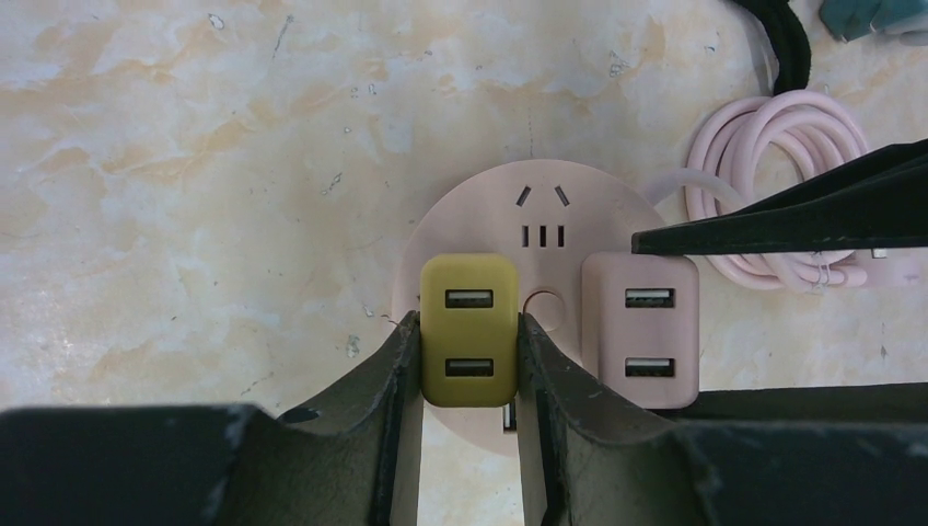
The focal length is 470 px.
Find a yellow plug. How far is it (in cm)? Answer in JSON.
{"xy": [468, 285], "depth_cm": 12.2}
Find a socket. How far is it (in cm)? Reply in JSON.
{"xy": [543, 213], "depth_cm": 16.6}
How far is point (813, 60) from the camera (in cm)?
25.9
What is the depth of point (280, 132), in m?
0.18
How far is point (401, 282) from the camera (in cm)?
16.6
